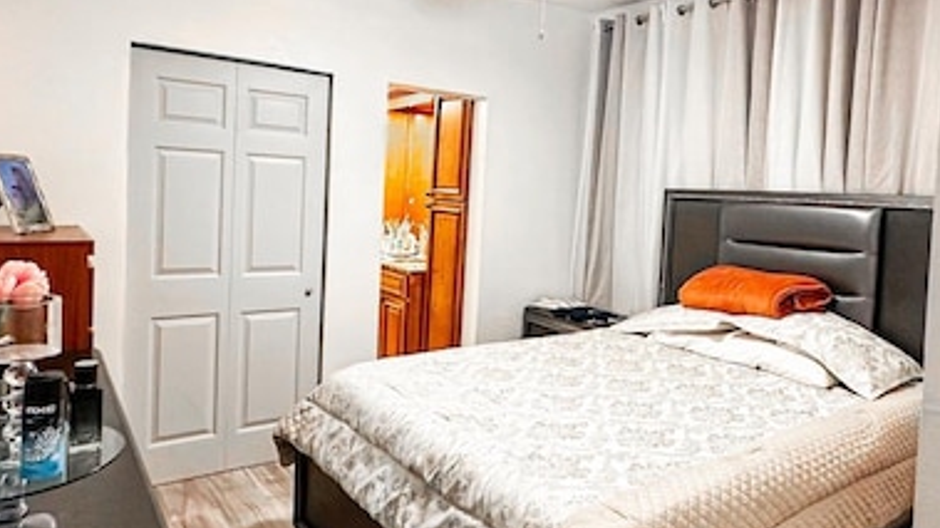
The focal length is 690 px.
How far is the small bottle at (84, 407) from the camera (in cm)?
130.5
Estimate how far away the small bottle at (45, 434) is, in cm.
112.5
